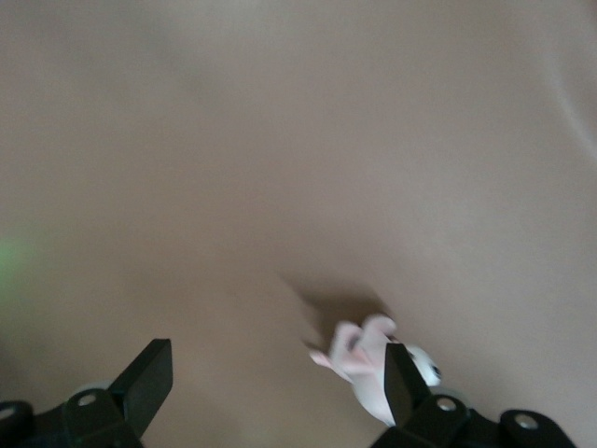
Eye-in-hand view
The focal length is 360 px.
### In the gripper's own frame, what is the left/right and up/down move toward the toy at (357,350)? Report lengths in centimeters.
Right 9.3 cm; down 15.0 cm.

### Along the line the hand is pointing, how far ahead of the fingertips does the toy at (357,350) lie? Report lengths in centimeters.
35.6 cm.

